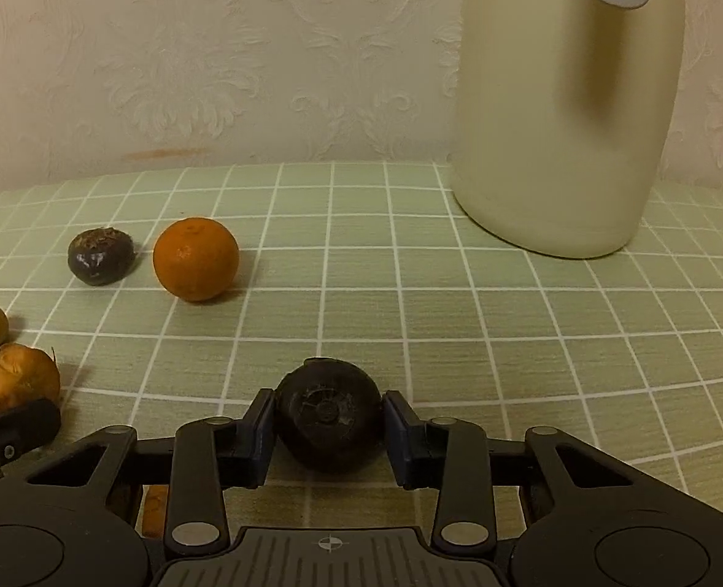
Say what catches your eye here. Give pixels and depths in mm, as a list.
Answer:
- dark round fruit (327, 422): 130 mm

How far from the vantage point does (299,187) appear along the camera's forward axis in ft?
1.016

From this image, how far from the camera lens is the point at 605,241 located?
243 millimetres

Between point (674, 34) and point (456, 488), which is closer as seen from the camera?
point (456, 488)

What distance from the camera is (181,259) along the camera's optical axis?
0.670ft

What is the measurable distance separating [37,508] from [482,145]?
0.254 m

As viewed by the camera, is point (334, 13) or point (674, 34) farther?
point (334, 13)

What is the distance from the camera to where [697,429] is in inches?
6.47

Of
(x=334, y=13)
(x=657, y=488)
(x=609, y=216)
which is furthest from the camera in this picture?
(x=334, y=13)

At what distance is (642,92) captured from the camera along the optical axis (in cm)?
18.0

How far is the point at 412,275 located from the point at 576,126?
116 mm

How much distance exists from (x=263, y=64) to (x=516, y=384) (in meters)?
0.280

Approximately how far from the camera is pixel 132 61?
0.298 metres

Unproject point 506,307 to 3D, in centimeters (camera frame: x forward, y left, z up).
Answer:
(22.4, -7.3, -0.7)

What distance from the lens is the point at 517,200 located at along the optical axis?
24.2cm

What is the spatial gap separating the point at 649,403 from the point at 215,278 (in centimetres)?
21.3

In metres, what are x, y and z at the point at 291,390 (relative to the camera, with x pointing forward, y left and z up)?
(0.135, 0.021, -0.029)

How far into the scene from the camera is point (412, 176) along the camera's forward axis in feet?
1.056
